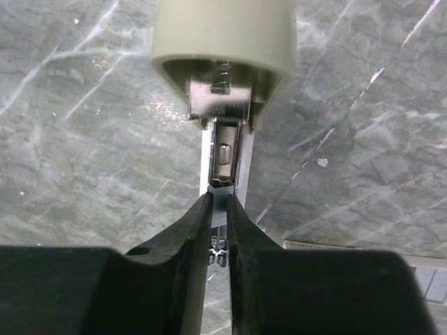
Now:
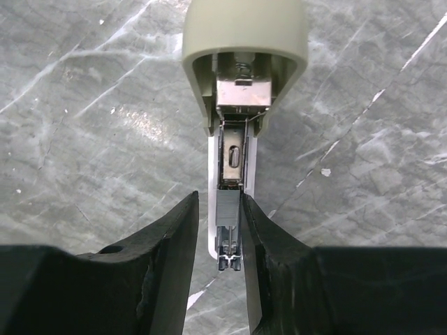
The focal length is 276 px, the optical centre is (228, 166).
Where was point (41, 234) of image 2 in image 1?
[47, 233]
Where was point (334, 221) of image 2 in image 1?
[335, 213]
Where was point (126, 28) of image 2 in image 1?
[101, 25]
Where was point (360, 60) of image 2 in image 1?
[353, 37]
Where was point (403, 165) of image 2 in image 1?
[409, 151]
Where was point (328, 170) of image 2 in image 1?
[325, 160]
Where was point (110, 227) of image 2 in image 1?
[109, 225]
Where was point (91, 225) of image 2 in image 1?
[91, 223]
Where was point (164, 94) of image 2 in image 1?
[146, 91]
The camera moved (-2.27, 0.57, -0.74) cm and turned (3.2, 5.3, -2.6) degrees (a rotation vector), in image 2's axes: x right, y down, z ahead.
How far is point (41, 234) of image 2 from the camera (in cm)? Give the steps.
Same point in image 1: (47, 233)
Lens distortion: small
Corrected for the turn = (47, 233) rotated by (-3.2, -5.3, 2.6) degrees = (1, 245)
Shift in x = 1 - 41 = -40 px
Pixels from centre = 1 - 228 = -227 px
Depth = (focal length · move right - pixels from centre · move ahead) / shift = (276 · (-2.27) - (-227) · (-0.74)) / (-40) = (-626.52 - 167.98) / (-40) = -794.5 / (-40) = 19.9 cm
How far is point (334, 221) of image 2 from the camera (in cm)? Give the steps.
Same point in image 1: (335, 213)
Lens distortion: small
Corrected for the turn = (335, 213) rotated by (-3.2, -5.3, 2.6) degrees = (305, 232)
Shift in x = 305 - 334 = -29 px
Pixels from centre = 305 - 228 = 77 px
Depth = (focal length · move right - pixels from centre · move ahead) / shift = (276 · (-2.27) - 77 · (-0.74)) / (-29) = (-626.52 - (-56.98)) / (-29) = -569.54 / (-29) = 19.6 cm
